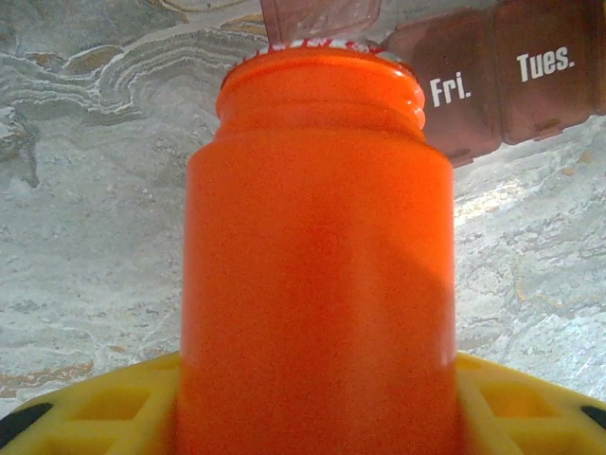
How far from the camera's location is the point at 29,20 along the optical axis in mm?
103

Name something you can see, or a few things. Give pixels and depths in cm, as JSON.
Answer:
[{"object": "bench", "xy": [86, 238], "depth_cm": 12.2}, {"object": "orange bottle", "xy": [317, 266], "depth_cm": 5.4}, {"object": "containers", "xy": [492, 85], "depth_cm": 10.1}]

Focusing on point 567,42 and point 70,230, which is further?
point 70,230

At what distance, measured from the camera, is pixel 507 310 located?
150mm

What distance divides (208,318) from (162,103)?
81 mm

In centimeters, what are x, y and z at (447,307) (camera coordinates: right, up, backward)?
(2.4, -1.3, -6.3)

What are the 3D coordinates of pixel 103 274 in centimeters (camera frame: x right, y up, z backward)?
(-6.9, -1.6, -12.6)

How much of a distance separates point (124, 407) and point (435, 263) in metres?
0.061

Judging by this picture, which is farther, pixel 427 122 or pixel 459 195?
pixel 459 195

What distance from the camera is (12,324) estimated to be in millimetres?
127

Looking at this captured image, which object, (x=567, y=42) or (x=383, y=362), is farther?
(x=567, y=42)

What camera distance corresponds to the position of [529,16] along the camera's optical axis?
0.098m

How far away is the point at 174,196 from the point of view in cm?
12.1

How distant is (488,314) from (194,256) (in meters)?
0.130

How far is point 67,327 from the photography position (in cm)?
12.9

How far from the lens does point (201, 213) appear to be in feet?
0.200

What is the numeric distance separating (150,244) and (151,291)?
17 millimetres

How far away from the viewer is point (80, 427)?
2.19 inches
